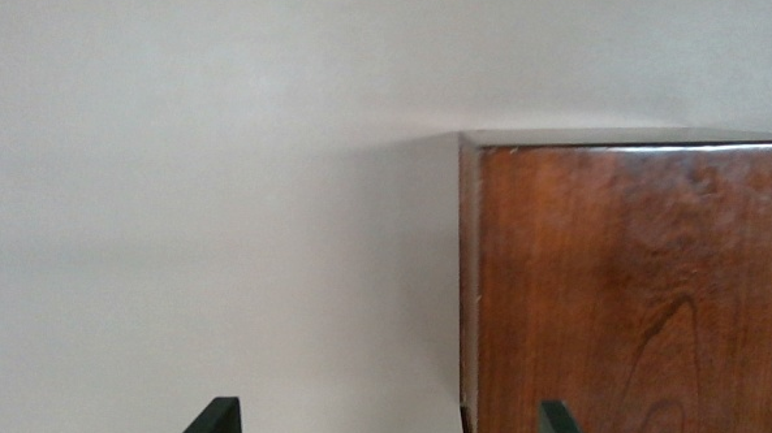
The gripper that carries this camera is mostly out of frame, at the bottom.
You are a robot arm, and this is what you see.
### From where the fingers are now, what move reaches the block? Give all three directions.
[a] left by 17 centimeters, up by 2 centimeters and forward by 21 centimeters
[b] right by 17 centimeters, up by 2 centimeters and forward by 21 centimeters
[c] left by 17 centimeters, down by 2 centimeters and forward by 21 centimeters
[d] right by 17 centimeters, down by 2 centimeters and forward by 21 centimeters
[b]

